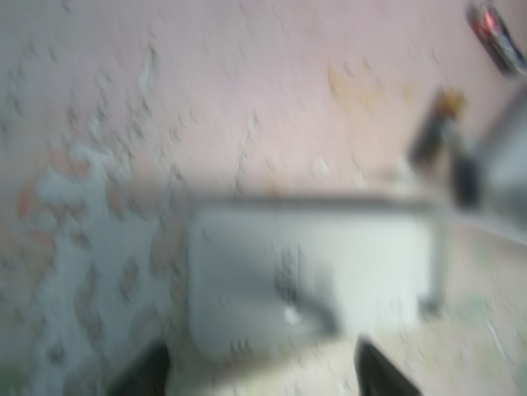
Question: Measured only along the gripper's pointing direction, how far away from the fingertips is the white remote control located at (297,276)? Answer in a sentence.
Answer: To be level with the white remote control located at (297,276), the gripper must still advance 15 millimeters.

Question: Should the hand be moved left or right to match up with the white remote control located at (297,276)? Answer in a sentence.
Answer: Compared with the jaws, the white remote control located at (297,276) is off to the right.

